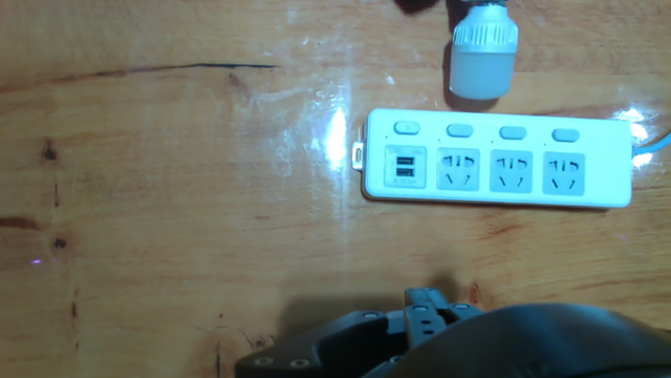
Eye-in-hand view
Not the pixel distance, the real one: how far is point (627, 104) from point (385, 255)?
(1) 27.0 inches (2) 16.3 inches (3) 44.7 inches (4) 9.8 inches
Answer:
4
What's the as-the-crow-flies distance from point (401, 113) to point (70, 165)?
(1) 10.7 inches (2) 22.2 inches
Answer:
1
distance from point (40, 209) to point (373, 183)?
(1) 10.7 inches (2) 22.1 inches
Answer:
1
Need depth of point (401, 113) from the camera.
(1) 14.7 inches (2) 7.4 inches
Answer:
1
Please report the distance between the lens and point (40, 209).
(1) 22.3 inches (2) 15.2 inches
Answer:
2
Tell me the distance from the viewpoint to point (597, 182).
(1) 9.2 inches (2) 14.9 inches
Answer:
2
